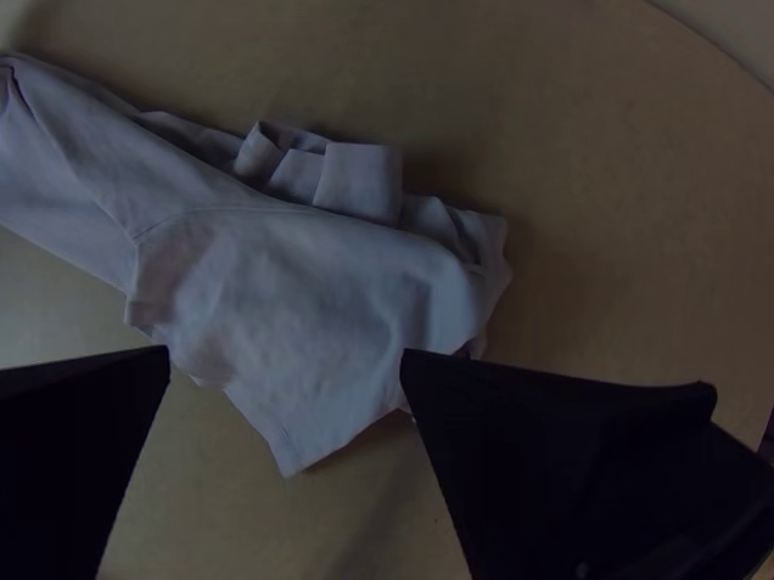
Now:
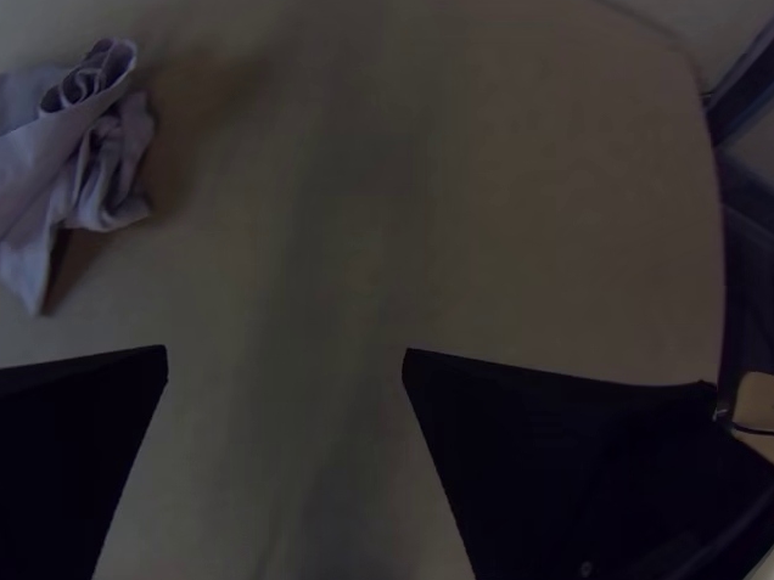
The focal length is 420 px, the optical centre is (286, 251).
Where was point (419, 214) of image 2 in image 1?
[512, 304]
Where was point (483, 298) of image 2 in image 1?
hidden
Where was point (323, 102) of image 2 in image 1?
[426, 148]
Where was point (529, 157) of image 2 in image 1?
[636, 249]
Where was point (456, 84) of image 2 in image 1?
[577, 145]
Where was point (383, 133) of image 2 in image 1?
[491, 199]
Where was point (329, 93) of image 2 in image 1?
[434, 136]
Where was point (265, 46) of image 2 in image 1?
[363, 60]
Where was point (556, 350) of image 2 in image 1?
hidden
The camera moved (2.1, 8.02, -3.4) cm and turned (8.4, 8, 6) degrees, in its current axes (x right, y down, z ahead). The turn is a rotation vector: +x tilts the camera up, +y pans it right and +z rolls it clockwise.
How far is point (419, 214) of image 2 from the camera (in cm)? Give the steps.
Match in image 1: (512, 304)
Lens distortion: too large to triangulate
Estimated depth ≈ 27.7 cm
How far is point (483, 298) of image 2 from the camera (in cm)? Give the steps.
Match in image 1: hidden, so can't triangulate
Estimated depth ≈ 25.6 cm
